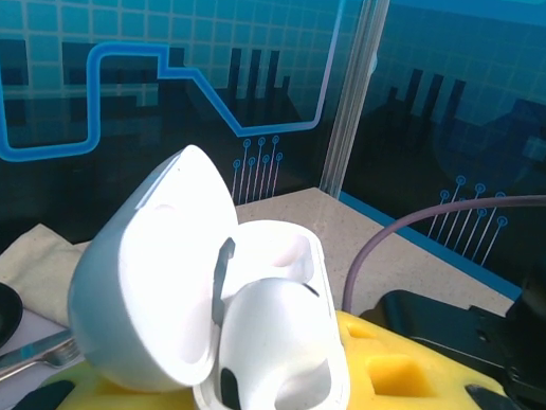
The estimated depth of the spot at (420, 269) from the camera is 71 centimetres.
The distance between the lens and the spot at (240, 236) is 9 centimetres.
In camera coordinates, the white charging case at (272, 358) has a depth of 7 centimetres.
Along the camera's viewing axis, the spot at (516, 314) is 23 centimetres out.
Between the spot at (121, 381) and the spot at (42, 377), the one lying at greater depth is the spot at (42, 377).
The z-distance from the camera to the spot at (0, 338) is 43 centimetres.
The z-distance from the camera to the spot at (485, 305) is 65 centimetres.
